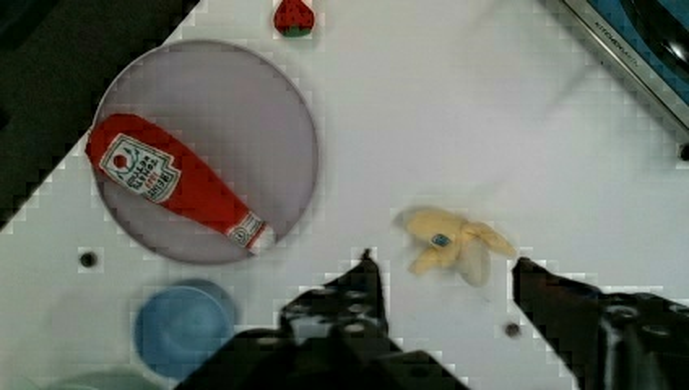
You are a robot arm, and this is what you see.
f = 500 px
**What distance separates the surface at (213,281) from the camera in centimetres? Number only.**
58.5

**Which is at less depth: the surface at (332,330) or the banana at (454,244)?**
surface at (332,330)

**How far is the surface at (637,286) located from the banana at (454,244) in centimetres? Number only.**
21.9

